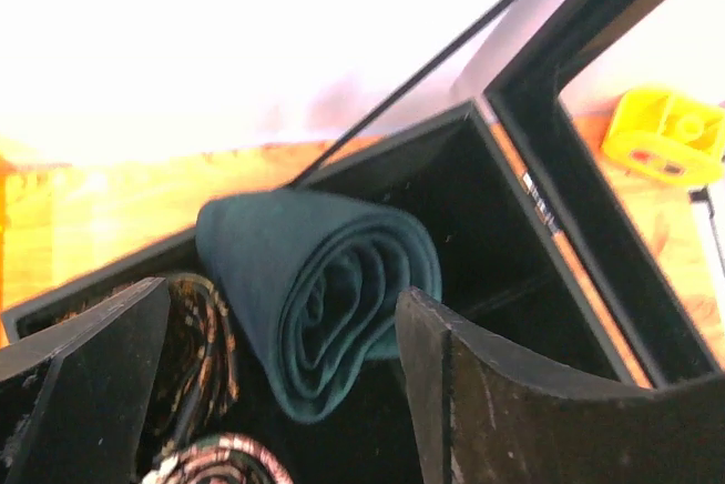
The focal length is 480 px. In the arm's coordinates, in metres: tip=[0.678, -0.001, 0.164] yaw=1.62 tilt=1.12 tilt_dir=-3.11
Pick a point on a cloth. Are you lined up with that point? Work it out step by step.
Cloth: at (314, 255)
Spot straight below the gripper: (281, 300)
Gap right in the image ≈ 0.012 m
Gap up in the image ≈ 0.015 m
Image right, in the arm's axes = (cos(yaw), sin(yaw)) = (cos(1.62), sin(1.62)) = (-0.049, 0.999)
Image up, in the arm's axes = (-sin(yaw), cos(yaw)) = (-0.999, -0.049)
Move = gap right × image right + gap up × image up = 0.012 × (-0.049, 0.999) + 0.015 × (-0.999, -0.049) = (-0.016, 0.011) m
Target = tip + move = (0.678, -0.001) + (-0.016, 0.011) = (0.662, 0.010) m
Distance to move = √((-0.016)² + 0.011²) = 0.019 m
Lined up (within 0.02 m)? 0.019 < 0.02, so yes
